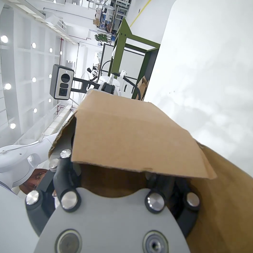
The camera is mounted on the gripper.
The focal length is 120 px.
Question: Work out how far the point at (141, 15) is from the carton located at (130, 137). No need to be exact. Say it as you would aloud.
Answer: three hundred fifty-four centimetres

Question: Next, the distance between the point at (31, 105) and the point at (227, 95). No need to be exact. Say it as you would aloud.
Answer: five hundred seventy-four centimetres

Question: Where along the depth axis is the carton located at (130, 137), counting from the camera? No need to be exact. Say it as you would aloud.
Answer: eight centimetres

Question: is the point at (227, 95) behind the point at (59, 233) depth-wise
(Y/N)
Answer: Y

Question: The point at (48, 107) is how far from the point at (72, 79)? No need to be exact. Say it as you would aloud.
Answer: six hundred forty-four centimetres

